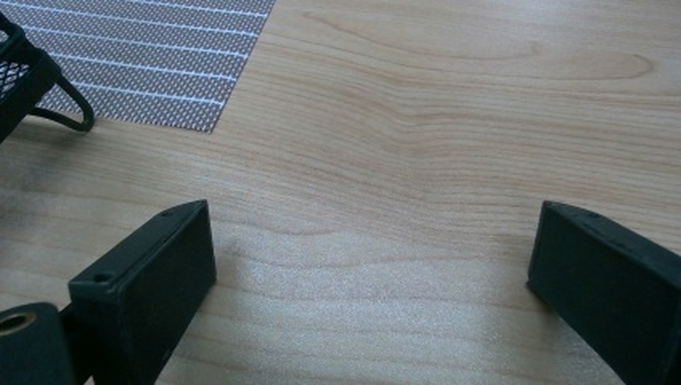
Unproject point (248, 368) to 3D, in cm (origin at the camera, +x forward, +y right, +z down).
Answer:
(8.7, -2.3, 4.4)

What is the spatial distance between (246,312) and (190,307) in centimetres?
2.2

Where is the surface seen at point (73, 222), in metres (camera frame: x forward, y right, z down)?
(0.106, -0.082, 0.009)

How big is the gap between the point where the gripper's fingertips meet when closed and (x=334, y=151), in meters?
0.02

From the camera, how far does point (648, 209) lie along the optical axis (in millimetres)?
107

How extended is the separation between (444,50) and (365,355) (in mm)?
116

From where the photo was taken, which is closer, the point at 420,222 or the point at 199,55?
the point at 420,222

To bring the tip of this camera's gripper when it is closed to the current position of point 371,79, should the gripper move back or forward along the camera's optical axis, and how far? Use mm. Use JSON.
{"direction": "forward", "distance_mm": 19}

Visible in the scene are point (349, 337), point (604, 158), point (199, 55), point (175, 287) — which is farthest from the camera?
point (199, 55)

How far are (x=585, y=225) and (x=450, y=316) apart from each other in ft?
0.13

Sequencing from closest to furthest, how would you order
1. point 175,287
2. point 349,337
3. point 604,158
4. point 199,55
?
point 175,287 < point 349,337 < point 604,158 < point 199,55

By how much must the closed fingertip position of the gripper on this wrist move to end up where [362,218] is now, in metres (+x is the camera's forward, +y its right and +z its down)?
(-0.006, -0.002, 0.002)

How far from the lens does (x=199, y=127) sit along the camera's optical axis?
122 millimetres

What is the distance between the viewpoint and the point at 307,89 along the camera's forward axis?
13.0 centimetres

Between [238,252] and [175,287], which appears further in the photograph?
[238,252]

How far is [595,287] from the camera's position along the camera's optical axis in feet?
0.22

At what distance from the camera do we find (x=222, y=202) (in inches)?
4.28

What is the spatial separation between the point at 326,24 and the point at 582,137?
10.6 cm

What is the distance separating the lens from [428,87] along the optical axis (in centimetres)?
13.0

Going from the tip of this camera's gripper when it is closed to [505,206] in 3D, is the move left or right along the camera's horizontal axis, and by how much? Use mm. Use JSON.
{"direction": "right", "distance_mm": 42}

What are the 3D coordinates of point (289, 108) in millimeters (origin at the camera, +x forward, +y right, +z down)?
(126, -18, -30)

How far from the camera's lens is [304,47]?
140mm

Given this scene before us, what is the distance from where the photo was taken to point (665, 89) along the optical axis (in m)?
0.13

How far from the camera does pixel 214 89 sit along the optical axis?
130 millimetres

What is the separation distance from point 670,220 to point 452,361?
0.267ft

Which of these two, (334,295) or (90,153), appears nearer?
(334,295)

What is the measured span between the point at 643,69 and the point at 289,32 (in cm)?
13.9
